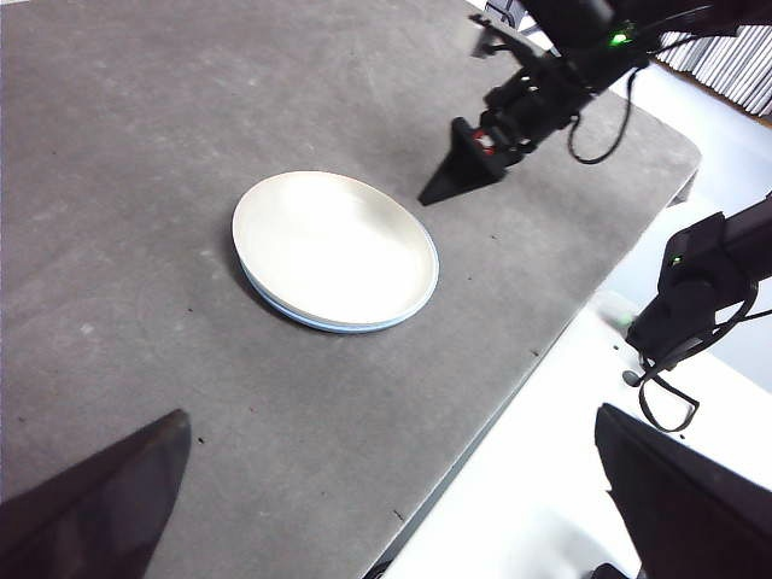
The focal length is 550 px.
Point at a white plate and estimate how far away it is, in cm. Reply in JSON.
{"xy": [333, 252], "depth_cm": 55.0}
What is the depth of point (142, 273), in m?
0.492
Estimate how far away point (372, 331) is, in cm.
51.4
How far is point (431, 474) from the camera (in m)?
0.439
